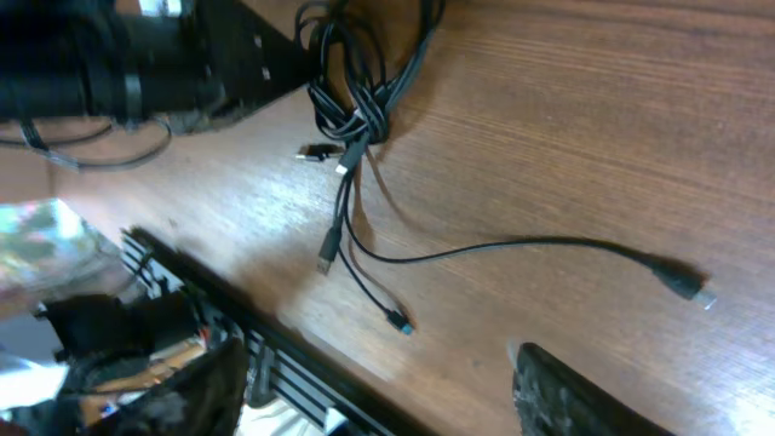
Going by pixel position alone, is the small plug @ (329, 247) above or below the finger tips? Above.
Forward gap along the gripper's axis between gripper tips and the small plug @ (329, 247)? 23.0 centimeters.
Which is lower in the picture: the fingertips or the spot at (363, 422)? The spot at (363, 422).
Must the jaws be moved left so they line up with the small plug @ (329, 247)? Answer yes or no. Yes.
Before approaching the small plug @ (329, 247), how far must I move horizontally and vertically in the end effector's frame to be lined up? 4.9 centimeters to the left / 9.6 centimeters down.
